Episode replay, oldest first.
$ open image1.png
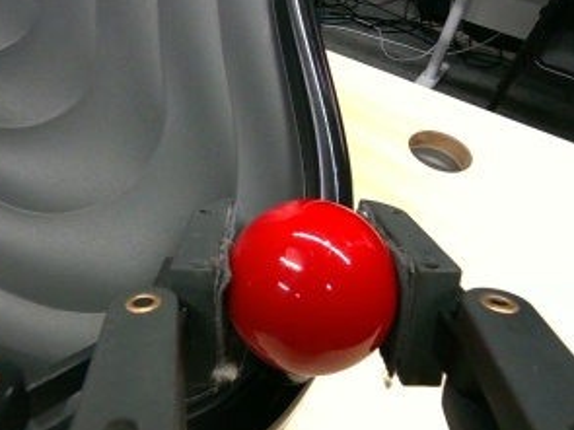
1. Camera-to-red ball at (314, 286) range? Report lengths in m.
about 0.079 m
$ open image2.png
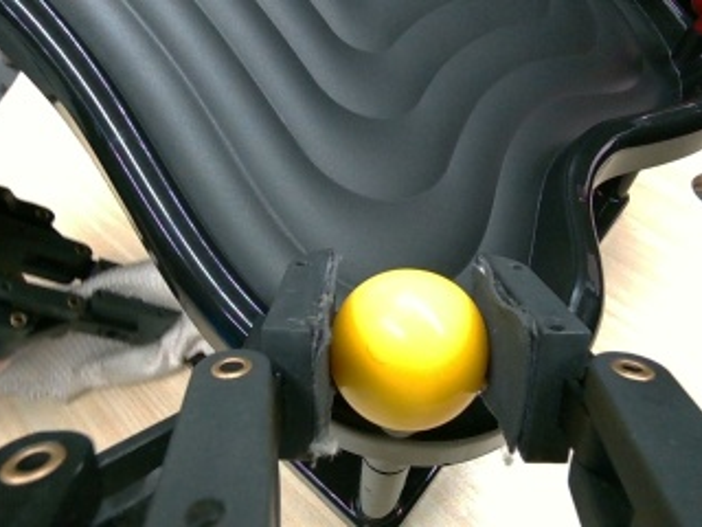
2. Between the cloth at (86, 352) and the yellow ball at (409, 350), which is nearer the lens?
the yellow ball
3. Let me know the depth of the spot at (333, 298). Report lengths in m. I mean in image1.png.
about 0.079 m
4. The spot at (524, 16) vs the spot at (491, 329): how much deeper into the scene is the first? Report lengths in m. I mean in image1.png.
about 1.281 m
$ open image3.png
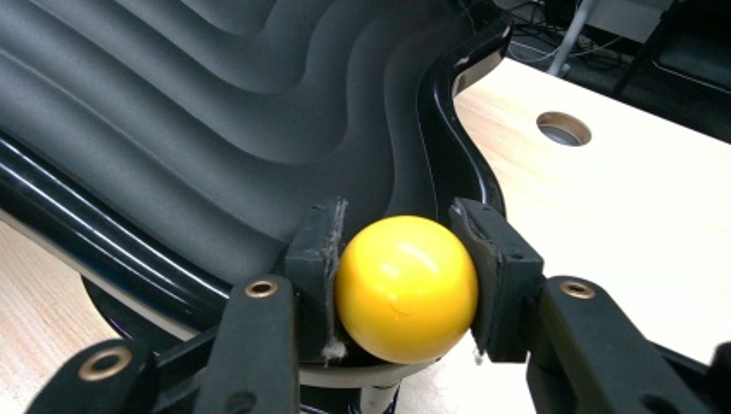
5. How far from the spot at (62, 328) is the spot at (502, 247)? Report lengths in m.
about 0.237 m
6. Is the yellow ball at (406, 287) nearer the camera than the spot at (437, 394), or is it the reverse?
the yellow ball at (406, 287)
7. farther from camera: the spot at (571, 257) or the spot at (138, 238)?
the spot at (571, 257)
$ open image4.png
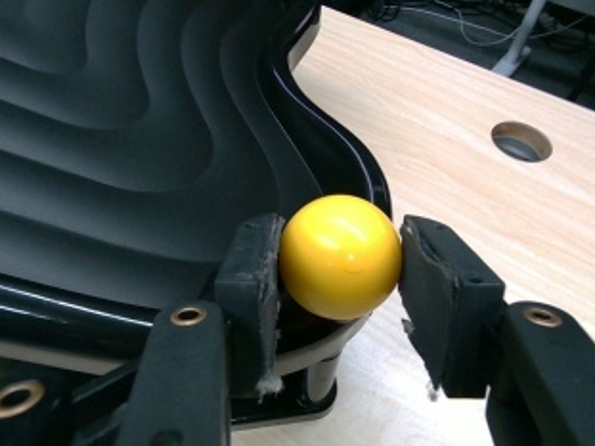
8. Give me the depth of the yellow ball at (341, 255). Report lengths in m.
about 0.092 m
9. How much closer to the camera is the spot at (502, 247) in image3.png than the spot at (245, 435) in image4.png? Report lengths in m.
0.123 m
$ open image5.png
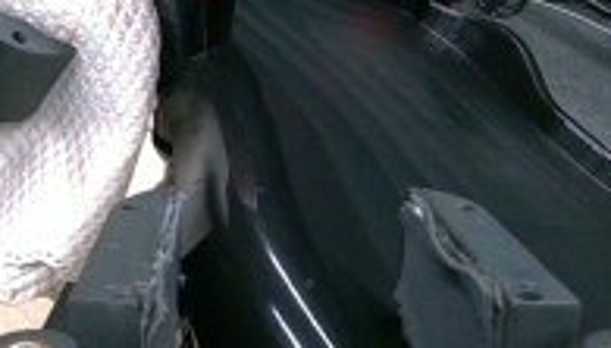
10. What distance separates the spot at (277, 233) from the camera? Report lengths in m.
about 0.100 m
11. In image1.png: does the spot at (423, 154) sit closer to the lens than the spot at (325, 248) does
no
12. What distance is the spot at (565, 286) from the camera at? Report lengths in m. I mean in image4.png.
about 0.261 m
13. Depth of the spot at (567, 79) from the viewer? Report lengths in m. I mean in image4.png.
about 1.478 m
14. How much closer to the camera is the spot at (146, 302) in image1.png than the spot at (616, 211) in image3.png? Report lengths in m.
0.215 m
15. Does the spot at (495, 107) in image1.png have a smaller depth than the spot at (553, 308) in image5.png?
no
